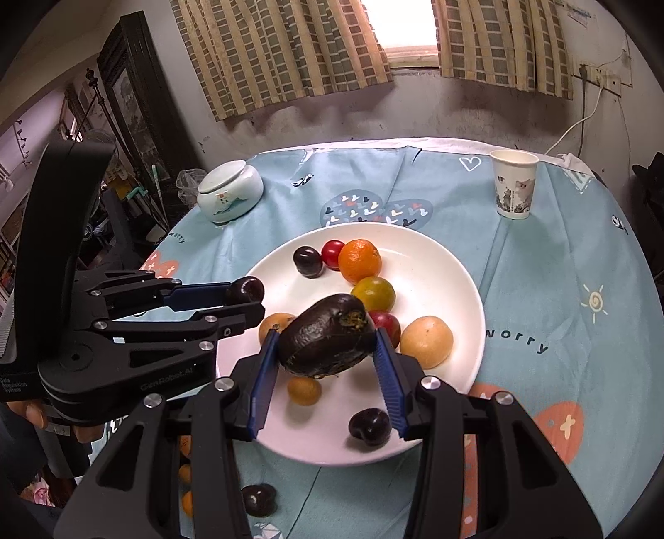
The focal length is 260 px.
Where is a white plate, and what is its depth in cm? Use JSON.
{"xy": [430, 281], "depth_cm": 24.3}
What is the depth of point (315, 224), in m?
0.375
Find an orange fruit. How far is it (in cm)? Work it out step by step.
Position in the image: (360, 261)
Opposite edges: (339, 268), (378, 252)
Apparent size = √((378 - 339)² + (268 - 252)²) = 42 px
Physical size ≈ 4.3 cm
Depth = focal length · physical size / apparent size = 260 · 4.3 / 42 = 26.6 cm
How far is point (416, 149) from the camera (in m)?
0.435
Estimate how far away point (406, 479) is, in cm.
13.8
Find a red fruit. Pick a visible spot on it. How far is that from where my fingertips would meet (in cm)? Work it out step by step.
Where the fingertips would meet: pixel (330, 341), depth ≈ 12.9 cm
Red fruit: pixel (330, 251), depth ≈ 28.1 cm
Forward = object depth - fingertip depth = 28.1 - 12.9 = 15.2 cm
Right of the fingertips ≈ 0.1 cm
Down from the fingertips ≈ -5.7 cm
Distance = √(forward² + right² + down²) = √(15.2² + 0.1² + (-5.7)²) = 16.2 cm
